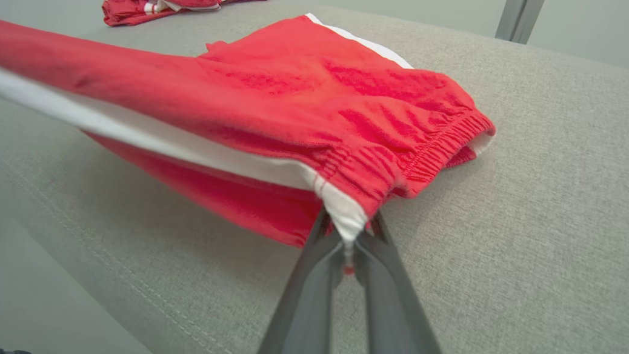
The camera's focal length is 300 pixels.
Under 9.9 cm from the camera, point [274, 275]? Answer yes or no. no
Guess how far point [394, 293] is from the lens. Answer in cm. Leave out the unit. 6.5
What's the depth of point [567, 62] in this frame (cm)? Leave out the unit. 32.7
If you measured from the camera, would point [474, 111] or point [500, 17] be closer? point [474, 111]
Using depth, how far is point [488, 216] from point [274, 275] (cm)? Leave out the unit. 14.6
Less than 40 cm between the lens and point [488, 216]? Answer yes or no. yes
